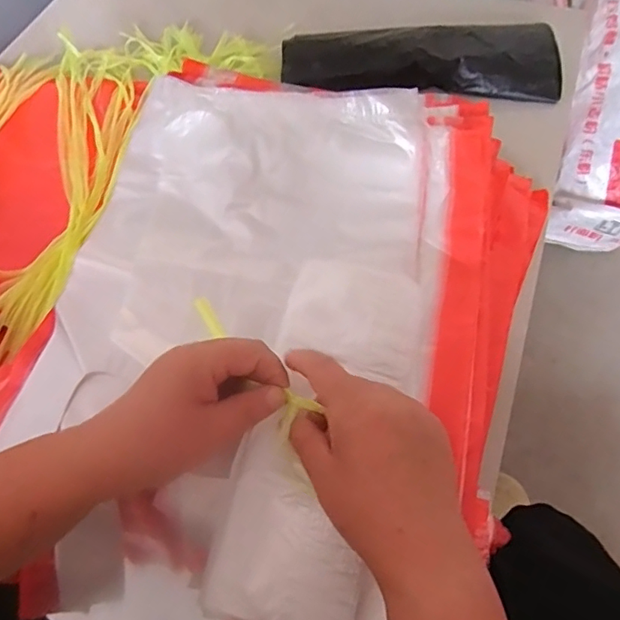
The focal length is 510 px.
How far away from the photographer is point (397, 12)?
790 millimetres

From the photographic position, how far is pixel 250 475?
0.35 metres

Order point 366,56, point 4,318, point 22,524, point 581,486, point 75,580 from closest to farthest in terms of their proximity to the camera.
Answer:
point 22,524 → point 75,580 → point 4,318 → point 366,56 → point 581,486

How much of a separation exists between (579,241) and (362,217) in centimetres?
71.8

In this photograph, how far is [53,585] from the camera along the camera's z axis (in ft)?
1.32

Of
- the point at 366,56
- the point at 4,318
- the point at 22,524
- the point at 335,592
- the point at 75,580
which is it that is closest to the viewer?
the point at 22,524

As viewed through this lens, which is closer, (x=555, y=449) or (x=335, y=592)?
(x=335, y=592)

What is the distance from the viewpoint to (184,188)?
47.4cm

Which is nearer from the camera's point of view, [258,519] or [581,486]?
[258,519]

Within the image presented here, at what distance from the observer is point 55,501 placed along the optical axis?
276mm

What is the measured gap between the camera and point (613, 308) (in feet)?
3.25

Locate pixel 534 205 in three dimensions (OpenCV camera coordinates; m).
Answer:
(0.242, -0.113, 0.553)

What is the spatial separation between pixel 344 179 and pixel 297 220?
5.5cm

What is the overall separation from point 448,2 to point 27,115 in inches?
24.58

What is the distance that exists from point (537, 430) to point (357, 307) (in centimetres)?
63.5

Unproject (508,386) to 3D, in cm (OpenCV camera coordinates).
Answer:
(18.1, 7.0, 46.8)

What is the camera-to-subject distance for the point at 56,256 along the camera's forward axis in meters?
0.54

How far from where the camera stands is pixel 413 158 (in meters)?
0.43

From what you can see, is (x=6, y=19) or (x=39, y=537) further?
(x=6, y=19)

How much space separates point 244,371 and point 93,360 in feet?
0.52

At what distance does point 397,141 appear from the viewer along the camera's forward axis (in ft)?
1.38

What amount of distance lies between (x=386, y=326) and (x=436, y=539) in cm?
15.5

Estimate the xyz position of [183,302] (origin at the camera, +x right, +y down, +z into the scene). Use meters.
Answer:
(-0.107, -0.007, 0.433)
